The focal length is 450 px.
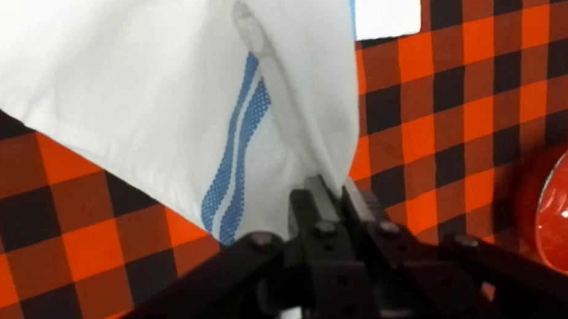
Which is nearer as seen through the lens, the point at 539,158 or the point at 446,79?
the point at 446,79

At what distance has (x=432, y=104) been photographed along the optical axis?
46.4cm

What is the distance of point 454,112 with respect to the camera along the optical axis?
0.479 meters

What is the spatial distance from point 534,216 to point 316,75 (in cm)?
42.7

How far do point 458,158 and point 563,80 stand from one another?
0.166 m

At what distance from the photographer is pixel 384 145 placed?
447 millimetres

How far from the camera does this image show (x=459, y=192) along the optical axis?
1.649ft

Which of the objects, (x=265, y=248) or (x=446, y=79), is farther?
(x=446, y=79)

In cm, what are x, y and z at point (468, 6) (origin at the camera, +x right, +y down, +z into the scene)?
(18.0, -15.1, 45.9)

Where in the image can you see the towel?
[129, 60]

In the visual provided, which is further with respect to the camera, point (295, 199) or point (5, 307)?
point (5, 307)

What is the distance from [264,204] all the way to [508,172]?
442mm

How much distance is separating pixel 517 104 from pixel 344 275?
1.592 ft

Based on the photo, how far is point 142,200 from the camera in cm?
35.1

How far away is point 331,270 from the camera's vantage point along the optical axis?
0.104 metres

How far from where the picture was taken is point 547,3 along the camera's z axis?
0.506 m

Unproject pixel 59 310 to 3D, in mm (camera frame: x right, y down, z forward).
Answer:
(-177, 119, 339)

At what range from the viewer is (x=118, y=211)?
34.5 centimetres
